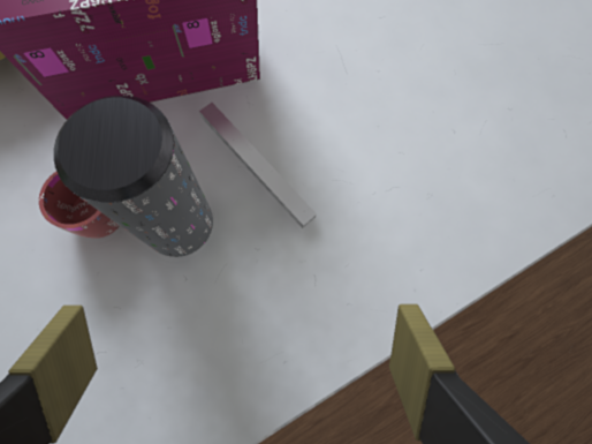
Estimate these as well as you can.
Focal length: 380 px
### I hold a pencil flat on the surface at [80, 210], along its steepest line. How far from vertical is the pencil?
89°

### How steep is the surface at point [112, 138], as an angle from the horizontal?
0°

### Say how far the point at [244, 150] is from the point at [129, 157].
15 cm

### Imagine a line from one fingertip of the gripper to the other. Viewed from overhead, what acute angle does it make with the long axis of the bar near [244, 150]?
49°

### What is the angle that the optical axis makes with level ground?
74°

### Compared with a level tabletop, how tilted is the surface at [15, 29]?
90°

